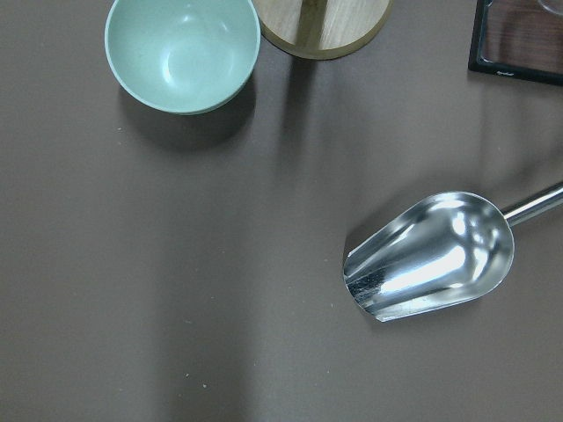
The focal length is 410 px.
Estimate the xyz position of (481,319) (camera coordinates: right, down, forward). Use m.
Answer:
(0.190, 0.105, 0.388)

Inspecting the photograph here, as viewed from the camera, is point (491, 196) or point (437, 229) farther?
point (491, 196)

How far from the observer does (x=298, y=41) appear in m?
0.40

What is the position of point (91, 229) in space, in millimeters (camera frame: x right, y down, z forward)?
(-185, 20, 394)

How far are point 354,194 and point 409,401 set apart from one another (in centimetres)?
20.2

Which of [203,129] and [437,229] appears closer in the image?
[437,229]

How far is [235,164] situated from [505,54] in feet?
0.94

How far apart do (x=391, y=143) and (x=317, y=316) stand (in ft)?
0.60

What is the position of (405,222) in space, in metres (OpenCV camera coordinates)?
(0.112, 0.012, 0.369)

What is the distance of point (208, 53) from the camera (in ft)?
1.29

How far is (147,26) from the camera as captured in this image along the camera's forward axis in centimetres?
37.8

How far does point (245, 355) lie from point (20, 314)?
220mm

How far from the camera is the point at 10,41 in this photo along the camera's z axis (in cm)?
40.6

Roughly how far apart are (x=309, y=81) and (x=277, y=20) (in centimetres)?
6.6

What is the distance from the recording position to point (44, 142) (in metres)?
0.40

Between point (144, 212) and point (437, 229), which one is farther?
point (144, 212)

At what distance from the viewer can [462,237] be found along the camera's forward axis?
36.7cm

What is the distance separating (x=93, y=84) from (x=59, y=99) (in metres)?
0.04

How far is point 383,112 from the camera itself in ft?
1.32

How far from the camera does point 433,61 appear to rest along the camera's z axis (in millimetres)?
405

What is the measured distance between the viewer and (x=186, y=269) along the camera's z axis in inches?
15.41
